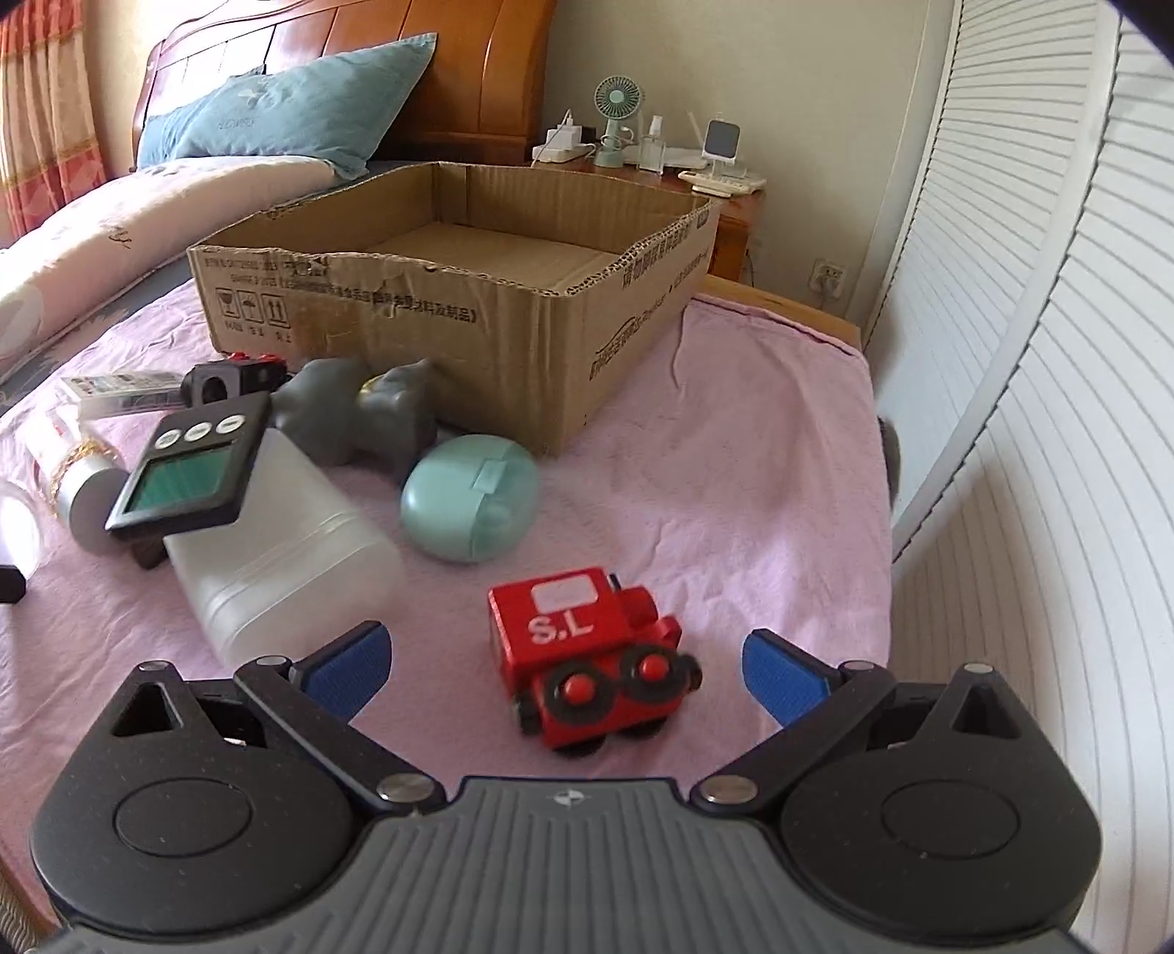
To head to the cardboard box near (467, 286), should the red toy train near (588, 660) move down or up in the image?
A) up
B) down
A)
what's the camera-frame offset from the cardboard box near (467, 286) to the white bottle near (279, 581) (left/right, up/down, forward/back)?
A) left 1.7 inches, down 4.0 inches, back 2.1 inches
B) right 1.7 inches, up 4.0 inches, back 2.1 inches
C) left 1.7 inches, up 4.0 inches, back 2.1 inches
D) right 1.7 inches, down 4.0 inches, back 2.1 inches
A)
Where is the red toy train near (588, 660) relative to the black timer near (189, 481) in the image, left or right?
A) left
B) right
B)
Quick one: the red toy train near (588, 660) narrower than 4.9 inches?
A) No
B) Yes
B)
On the screen, to get to the black timer near (189, 481), which vertical direction does the cardboard box near (467, 286) need to take?
A) up
B) down
B)
